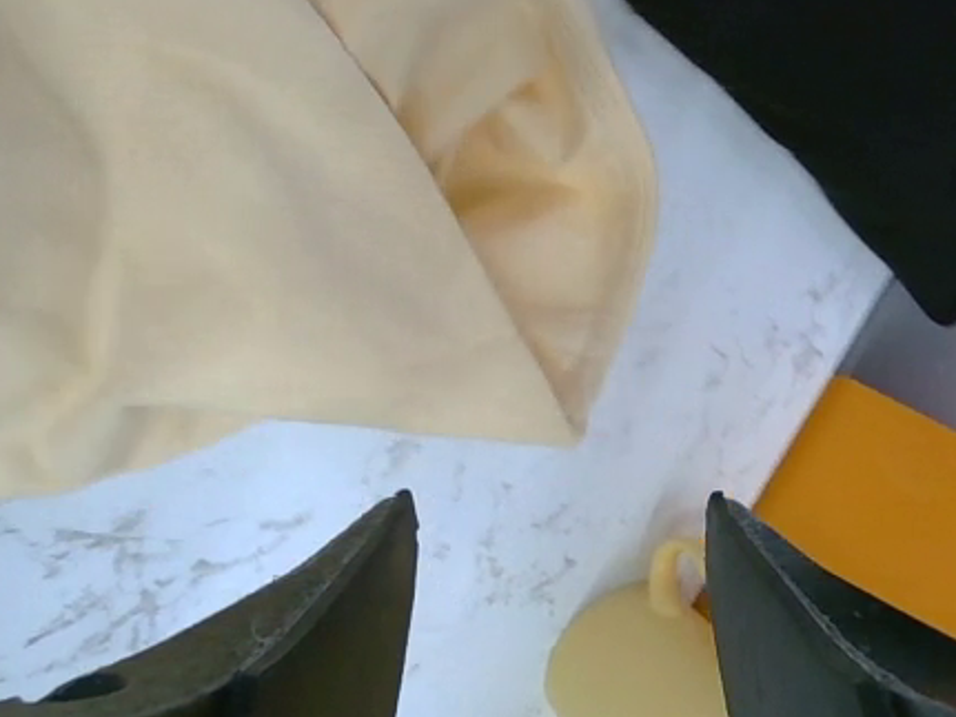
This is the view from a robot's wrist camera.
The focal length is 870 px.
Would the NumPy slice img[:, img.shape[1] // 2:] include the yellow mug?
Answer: yes
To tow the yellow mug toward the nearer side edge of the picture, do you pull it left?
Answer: no
